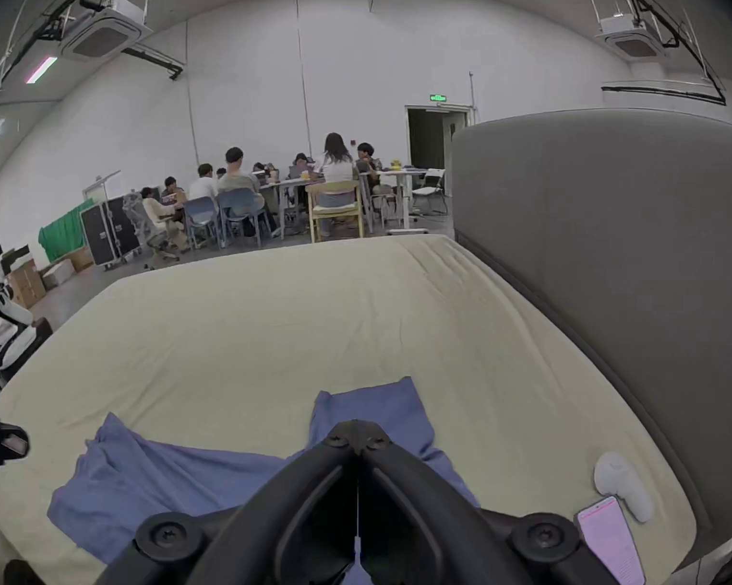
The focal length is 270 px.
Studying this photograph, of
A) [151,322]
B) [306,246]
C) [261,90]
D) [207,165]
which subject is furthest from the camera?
[261,90]

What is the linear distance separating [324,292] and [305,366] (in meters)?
0.324

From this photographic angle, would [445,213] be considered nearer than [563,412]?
No

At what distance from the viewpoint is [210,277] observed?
3.429 feet

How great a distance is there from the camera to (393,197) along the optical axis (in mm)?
4101

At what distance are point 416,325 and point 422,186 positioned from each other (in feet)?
15.092

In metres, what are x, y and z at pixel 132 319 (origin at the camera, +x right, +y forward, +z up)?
(-0.871, 0.772, -0.084)

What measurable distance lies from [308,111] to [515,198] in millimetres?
5663

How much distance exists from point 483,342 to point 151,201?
438.9cm

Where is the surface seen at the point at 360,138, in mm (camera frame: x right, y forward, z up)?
(-92, 5232, 3256)

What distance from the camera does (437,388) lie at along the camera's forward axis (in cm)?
44.9

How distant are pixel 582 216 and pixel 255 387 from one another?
2.464 ft

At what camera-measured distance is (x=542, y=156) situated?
0.538 meters

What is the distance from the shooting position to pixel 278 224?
377.9 cm

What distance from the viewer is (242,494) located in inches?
10.95

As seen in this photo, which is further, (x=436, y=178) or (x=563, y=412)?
(x=436, y=178)

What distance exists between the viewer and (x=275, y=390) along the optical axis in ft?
1.527

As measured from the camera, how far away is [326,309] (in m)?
0.722

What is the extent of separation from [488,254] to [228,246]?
11.626 feet

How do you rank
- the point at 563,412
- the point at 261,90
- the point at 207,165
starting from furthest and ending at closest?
the point at 261,90 > the point at 207,165 > the point at 563,412

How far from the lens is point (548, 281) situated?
0.603m

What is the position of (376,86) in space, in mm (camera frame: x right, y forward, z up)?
(252, 4747, 4356)
